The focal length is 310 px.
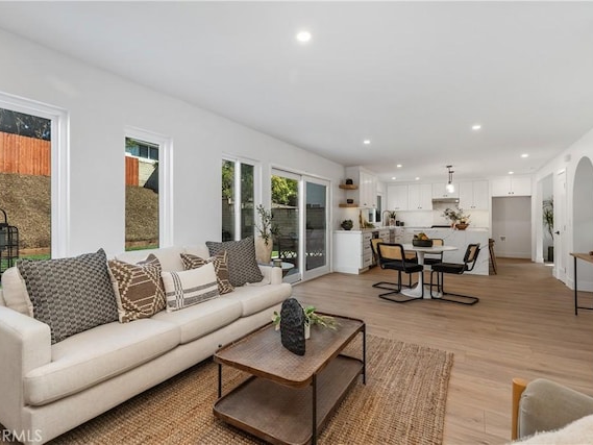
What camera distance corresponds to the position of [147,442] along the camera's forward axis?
5.38 feet

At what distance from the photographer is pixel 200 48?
2329 mm

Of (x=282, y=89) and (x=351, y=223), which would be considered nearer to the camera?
(x=282, y=89)

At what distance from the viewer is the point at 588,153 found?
15.1 feet

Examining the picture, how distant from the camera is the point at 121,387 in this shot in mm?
1781

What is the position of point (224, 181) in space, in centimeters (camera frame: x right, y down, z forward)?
(-98, -55, 412)

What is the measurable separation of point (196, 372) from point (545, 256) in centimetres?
983

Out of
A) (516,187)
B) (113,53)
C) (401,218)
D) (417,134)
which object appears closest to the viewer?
(113,53)

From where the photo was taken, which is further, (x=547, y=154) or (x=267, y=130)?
(x=547, y=154)

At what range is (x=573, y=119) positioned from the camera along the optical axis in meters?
4.04

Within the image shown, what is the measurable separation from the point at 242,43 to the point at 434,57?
59.9 inches

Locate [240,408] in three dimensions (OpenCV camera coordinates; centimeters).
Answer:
(-33, 109, 179)

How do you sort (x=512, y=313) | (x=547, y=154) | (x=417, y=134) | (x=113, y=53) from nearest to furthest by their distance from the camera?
1. (x=113, y=53)
2. (x=512, y=313)
3. (x=417, y=134)
4. (x=547, y=154)

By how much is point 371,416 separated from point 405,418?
203mm

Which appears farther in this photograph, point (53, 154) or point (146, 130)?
point (146, 130)

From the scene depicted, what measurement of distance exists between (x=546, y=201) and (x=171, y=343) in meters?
10.3

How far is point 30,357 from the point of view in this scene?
1.49 meters

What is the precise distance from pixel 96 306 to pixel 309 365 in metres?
1.50

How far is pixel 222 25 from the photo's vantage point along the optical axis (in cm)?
205

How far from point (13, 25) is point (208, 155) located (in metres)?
1.99

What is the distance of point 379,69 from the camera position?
268 cm

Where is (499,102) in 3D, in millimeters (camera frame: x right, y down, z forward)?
(2248, -1328, 3449)

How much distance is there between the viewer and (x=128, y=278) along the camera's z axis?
7.40ft
